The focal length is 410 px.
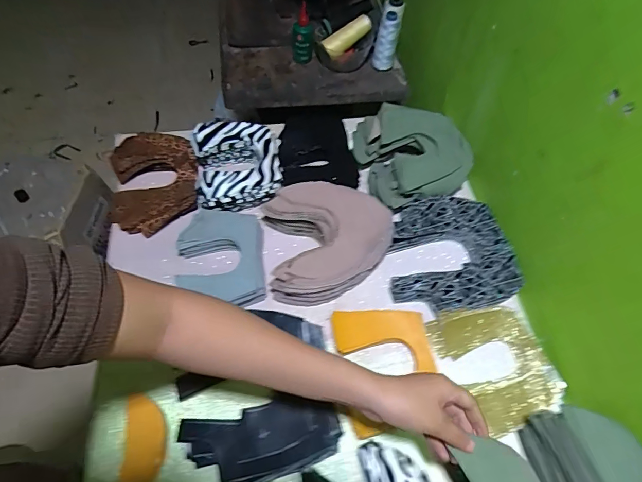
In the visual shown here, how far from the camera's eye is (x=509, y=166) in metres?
0.611

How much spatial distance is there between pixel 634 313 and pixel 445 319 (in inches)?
8.24

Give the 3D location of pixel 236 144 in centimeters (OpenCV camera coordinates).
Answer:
(-14.1, -16.1, 68.0)

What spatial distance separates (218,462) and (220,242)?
0.955 ft

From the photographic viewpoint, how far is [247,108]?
809 mm

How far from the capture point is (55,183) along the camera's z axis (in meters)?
1.115

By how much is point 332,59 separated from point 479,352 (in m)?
0.629

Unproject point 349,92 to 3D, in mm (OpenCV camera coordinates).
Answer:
(60, -310, 849)

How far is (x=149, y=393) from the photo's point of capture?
0.513 meters

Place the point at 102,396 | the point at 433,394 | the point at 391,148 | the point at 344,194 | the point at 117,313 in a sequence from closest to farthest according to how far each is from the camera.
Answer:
the point at 117,313
the point at 433,394
the point at 102,396
the point at 344,194
the point at 391,148

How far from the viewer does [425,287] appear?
0.588 m

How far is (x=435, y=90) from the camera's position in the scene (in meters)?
0.814

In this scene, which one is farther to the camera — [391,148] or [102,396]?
[391,148]

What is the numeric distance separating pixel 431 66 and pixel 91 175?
0.919 m

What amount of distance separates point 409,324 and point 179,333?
329 millimetres

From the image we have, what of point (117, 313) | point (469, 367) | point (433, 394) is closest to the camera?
point (117, 313)

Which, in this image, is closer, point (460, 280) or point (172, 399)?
point (172, 399)

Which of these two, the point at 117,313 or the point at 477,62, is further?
the point at 477,62

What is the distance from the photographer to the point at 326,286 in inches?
22.30

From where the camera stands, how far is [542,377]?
53.9cm

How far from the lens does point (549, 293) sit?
0.545m

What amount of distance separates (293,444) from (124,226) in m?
0.413

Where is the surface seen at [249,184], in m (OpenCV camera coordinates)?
(-0.114, -0.089, 0.642)
